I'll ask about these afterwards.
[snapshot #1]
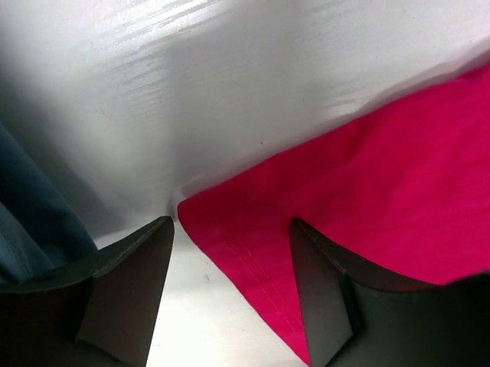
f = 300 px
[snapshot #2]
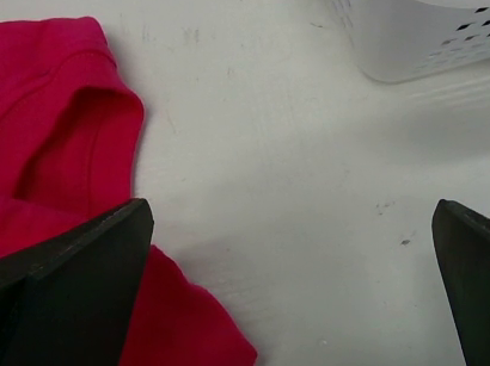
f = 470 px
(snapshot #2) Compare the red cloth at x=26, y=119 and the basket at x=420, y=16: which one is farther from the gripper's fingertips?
red cloth
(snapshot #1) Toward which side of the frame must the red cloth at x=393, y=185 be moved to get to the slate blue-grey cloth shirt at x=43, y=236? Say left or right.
left
